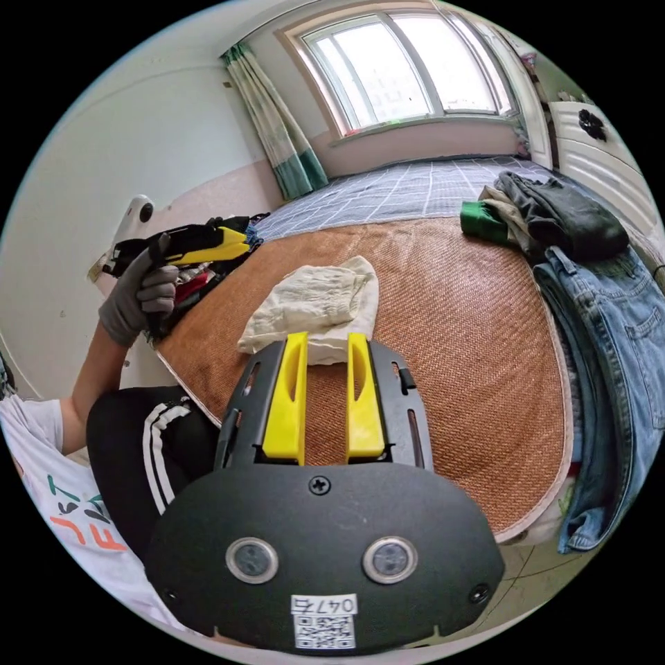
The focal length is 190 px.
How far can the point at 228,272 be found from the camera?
0.82 metres

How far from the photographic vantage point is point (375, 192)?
3.033 feet

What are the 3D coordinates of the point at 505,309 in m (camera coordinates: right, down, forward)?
(0.274, -0.045, 0.242)

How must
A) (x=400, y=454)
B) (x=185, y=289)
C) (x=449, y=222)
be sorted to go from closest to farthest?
(x=400, y=454)
(x=449, y=222)
(x=185, y=289)

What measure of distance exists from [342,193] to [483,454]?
150.0 cm

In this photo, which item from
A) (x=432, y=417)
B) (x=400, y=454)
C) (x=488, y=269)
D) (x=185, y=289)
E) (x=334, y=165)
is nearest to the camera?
(x=400, y=454)

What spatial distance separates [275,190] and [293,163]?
1.326 ft

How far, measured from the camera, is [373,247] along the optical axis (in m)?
0.50

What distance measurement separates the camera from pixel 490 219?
321 millimetres

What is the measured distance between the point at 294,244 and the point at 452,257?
1.964 ft

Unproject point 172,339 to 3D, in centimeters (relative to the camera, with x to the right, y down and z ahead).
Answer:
(-63.6, 0.5, 60.7)

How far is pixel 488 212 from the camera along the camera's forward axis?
1.142 ft

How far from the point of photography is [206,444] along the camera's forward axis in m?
0.32

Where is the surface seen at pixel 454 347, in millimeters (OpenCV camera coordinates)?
(166, 14, 244)

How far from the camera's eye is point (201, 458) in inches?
11.62

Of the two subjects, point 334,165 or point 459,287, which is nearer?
point 459,287

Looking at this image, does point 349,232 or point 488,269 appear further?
point 349,232

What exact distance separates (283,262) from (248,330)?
35.2 cm

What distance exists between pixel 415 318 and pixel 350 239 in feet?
1.34

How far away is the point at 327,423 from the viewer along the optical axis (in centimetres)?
24.6

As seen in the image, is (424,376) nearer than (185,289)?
Yes

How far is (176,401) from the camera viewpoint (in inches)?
12.91

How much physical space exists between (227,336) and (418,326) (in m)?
0.44
